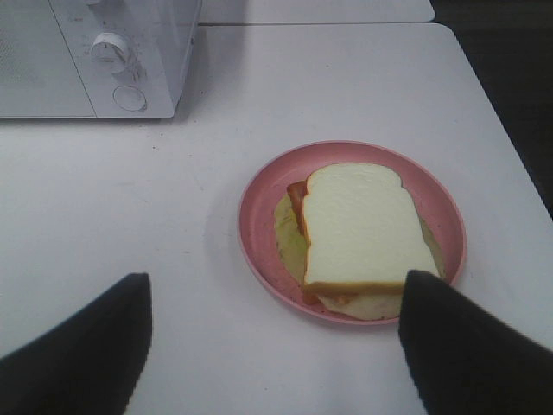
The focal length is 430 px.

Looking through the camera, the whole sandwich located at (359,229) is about 37 centimetres away.
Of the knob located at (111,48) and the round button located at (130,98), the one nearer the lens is the knob.
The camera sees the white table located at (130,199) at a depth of 46 centimetres.
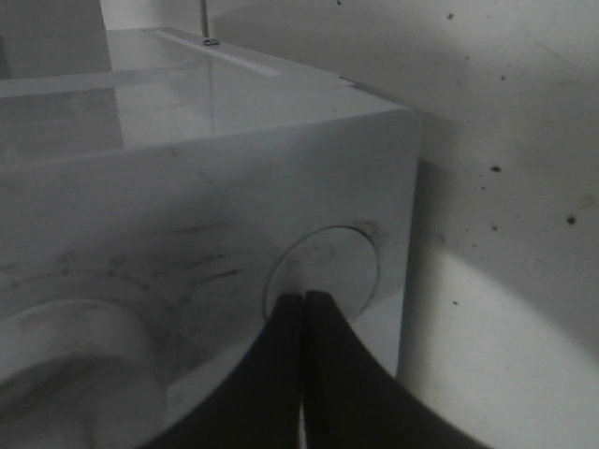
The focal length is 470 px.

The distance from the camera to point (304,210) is 12 centimetres.
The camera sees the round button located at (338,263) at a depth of 13 centimetres.
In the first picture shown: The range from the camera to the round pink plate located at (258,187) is 44 centimetres.
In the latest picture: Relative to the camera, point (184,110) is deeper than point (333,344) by 3 centimetres.
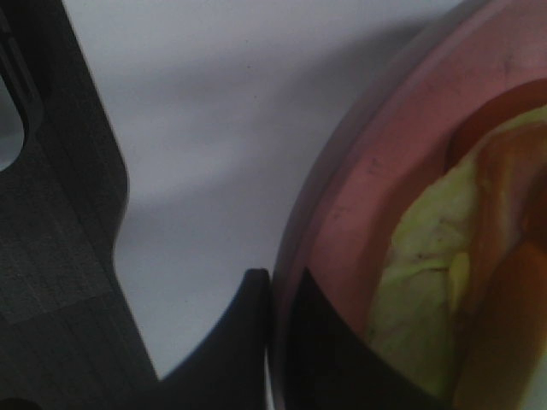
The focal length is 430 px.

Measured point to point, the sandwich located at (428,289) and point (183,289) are 16 centimetres apart.
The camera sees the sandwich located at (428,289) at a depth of 13 centimetres.
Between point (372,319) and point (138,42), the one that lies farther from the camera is point (138,42).
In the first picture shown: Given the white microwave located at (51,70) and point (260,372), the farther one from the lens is the white microwave located at (51,70).
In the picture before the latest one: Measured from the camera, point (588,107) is 10 centimetres away.
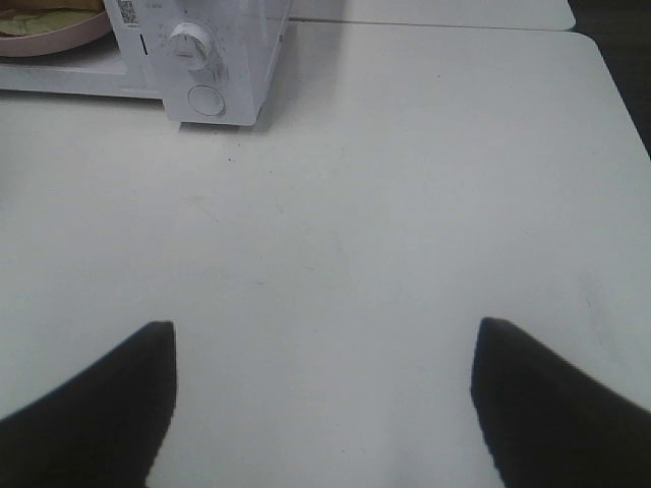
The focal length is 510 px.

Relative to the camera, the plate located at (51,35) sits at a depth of 52 centimetres.
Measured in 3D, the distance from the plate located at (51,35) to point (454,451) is 53 centimetres.
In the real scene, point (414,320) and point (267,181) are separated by 20 centimetres, point to point.
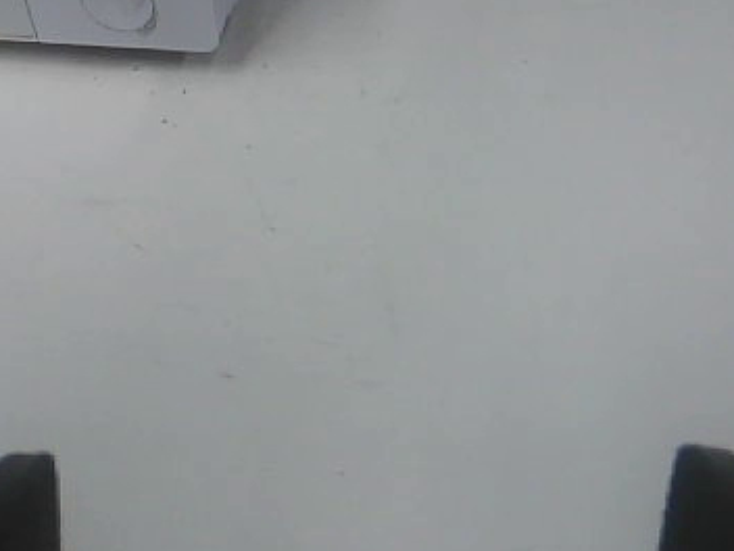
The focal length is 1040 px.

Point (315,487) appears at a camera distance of 39 centimetres.
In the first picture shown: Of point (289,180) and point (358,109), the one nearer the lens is point (289,180).
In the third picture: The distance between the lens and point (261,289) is 10 centimetres.
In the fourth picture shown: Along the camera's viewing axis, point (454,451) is 34 centimetres out.
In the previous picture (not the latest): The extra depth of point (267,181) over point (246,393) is 14 centimetres.
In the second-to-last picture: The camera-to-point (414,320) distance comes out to 40 centimetres.
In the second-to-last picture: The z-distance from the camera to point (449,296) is 41 centimetres.
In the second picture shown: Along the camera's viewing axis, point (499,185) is 13 centimetres out.
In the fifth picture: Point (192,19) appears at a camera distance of 51 centimetres.
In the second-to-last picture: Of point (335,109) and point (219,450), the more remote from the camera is point (335,109).
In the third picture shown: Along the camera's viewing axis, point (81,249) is 105 centimetres out.
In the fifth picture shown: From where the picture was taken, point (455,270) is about 46 centimetres away.
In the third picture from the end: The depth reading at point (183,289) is 25 centimetres.
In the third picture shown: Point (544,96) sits 12 centimetres from the camera.
